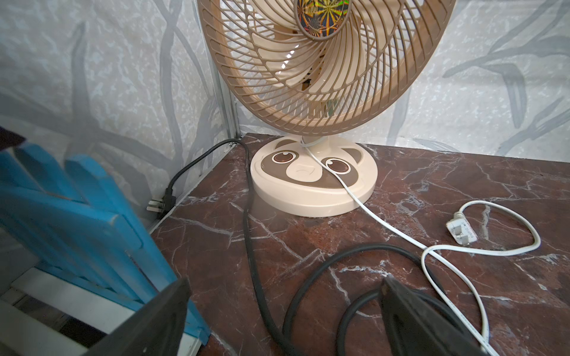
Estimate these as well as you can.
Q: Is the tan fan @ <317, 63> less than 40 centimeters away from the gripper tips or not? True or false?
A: true
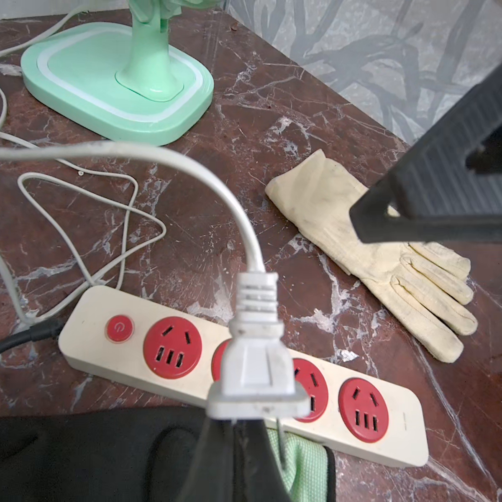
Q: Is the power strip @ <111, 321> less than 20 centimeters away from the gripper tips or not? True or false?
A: true
